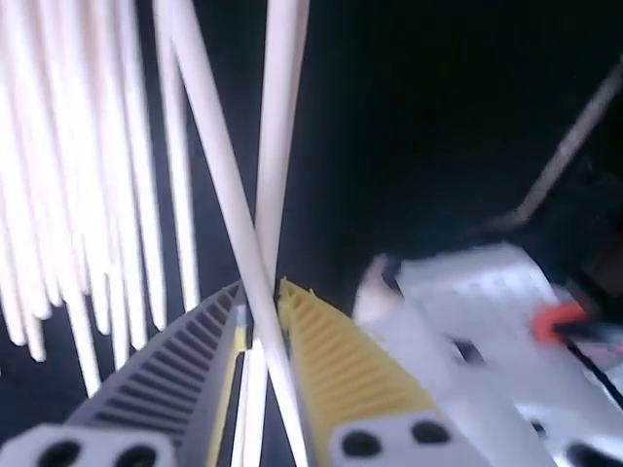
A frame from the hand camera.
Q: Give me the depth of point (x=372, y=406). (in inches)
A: roughly 3.4 inches
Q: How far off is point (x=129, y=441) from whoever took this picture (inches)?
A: roughly 2.8 inches
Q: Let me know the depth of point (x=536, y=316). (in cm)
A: roughly 20.0 centimeters
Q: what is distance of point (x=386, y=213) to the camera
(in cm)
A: roughly 18.7 centimeters
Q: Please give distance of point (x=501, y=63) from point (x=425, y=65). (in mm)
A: roughly 28 millimeters
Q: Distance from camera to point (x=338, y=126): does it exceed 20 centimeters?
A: nope
